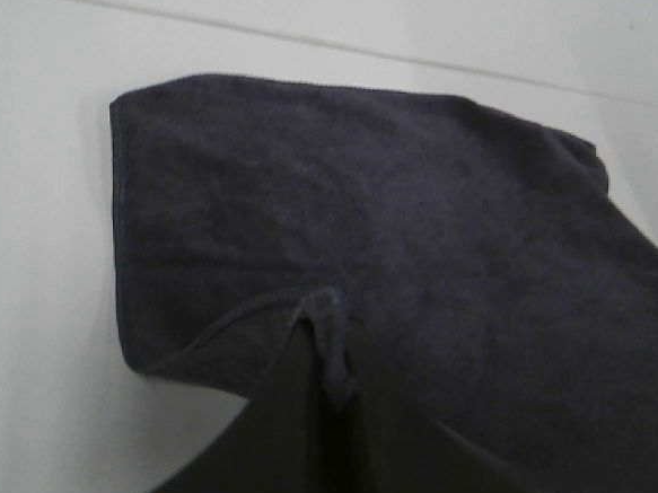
> What's the distance to pixel 60,364 from the camera position (millimetres)? Roughly is fine. Just the number.
225
> How far is pixel 159,177 from me, looking through this camera (millimetres)? Roughly is fine. Just the number.
271
> How much deeper does pixel 63,102 sit in the image than pixel 63,433 (millimetres)? Roughly is fine. Just the number.
63
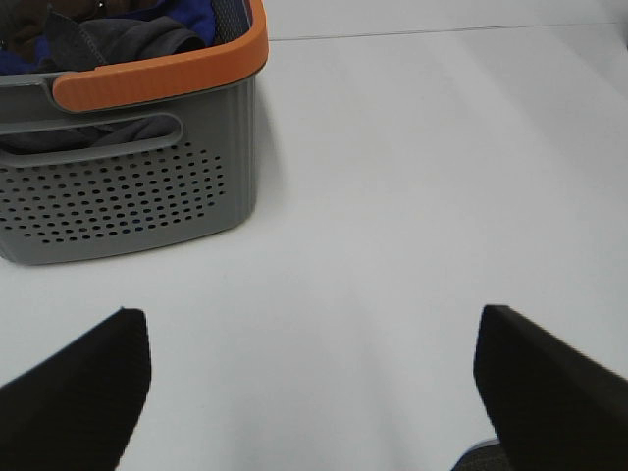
> What's the distance to pixel 320,77 from the camera position (millimetres)? Roughly is fine. Just the number.
646
> How far is pixel 136,353 from me, looking through this camera (millimetres)? Roughly is fine. Just the number.
111
> How much deeper does pixel 263,160 sit in the image than pixel 471,373 (millimetres)? Roughly is fine. Just the number.
154
